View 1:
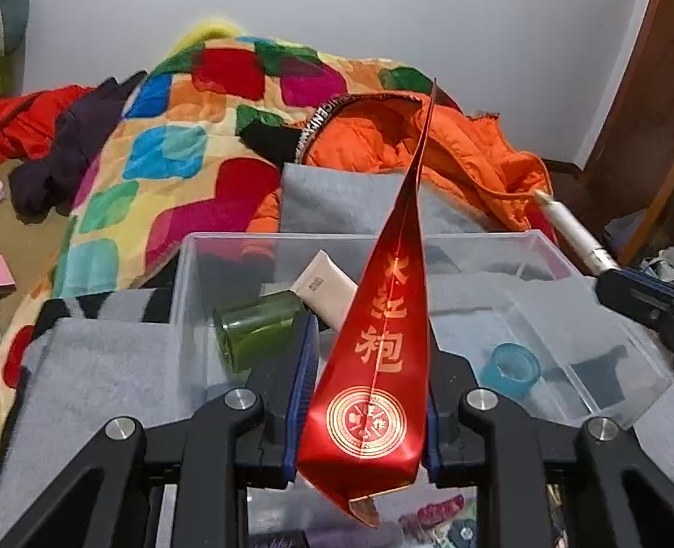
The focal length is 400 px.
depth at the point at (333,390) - 89 mm.
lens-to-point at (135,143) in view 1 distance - 568 mm.
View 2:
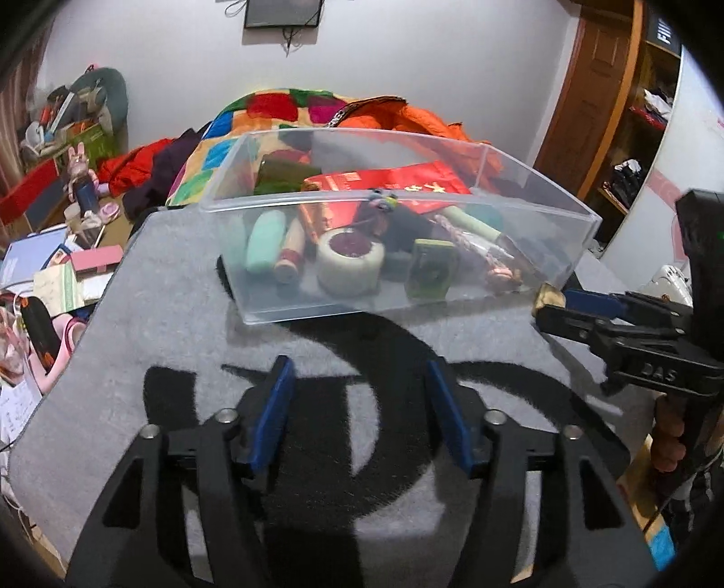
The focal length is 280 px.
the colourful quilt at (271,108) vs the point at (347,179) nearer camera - The point at (347,179).
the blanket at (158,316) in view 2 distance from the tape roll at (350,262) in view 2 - 118 mm.
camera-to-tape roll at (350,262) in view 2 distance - 126 mm.
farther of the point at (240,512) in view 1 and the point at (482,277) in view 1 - The point at (482,277) in view 1.
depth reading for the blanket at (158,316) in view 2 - 131 mm.
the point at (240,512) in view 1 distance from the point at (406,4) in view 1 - 1809 mm.
